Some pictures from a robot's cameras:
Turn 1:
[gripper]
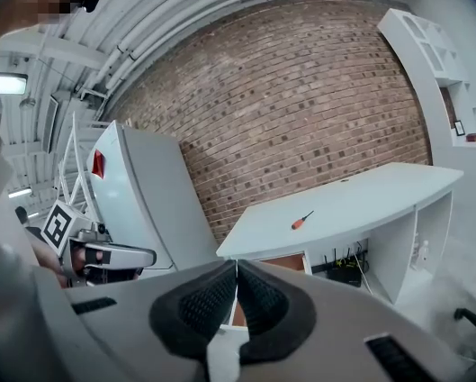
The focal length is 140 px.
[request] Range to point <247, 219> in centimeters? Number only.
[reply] 80.1
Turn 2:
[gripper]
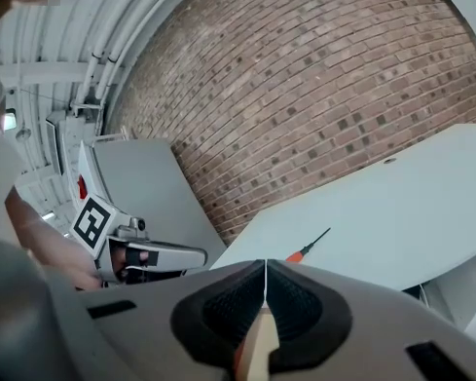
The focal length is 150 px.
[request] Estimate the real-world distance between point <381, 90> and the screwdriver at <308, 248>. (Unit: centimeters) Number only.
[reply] 76.1
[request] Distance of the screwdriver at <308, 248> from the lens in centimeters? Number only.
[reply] 30.4
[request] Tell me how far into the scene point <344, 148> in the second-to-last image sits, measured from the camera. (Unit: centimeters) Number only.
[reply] 81.1
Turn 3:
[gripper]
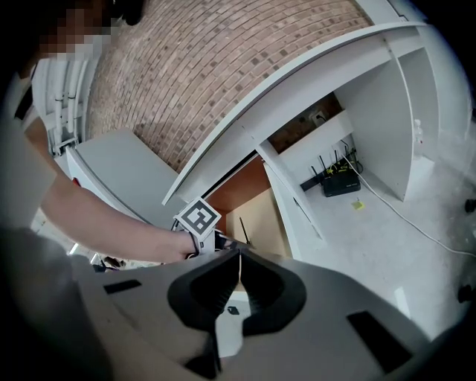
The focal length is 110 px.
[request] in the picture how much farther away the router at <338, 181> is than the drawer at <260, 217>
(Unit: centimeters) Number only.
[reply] 29.7
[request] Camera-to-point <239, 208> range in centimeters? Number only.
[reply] 44.0
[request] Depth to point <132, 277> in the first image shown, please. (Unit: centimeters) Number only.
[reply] 17.3
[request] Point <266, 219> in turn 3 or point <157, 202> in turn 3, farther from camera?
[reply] point <157, 202> in turn 3
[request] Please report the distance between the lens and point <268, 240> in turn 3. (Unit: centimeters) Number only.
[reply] 28.9
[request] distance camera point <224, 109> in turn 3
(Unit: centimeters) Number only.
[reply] 63.3
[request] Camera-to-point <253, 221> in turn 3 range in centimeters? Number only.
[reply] 36.2
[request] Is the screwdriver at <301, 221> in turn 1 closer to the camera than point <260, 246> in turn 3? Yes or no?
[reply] no
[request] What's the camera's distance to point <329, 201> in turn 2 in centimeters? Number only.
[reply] 47.4
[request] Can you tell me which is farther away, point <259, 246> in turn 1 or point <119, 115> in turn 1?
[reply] point <119, 115> in turn 1
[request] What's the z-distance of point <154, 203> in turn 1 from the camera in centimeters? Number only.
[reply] 69.4
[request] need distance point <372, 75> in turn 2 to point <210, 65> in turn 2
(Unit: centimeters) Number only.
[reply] 90.3
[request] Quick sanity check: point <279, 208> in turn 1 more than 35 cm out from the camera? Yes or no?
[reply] yes
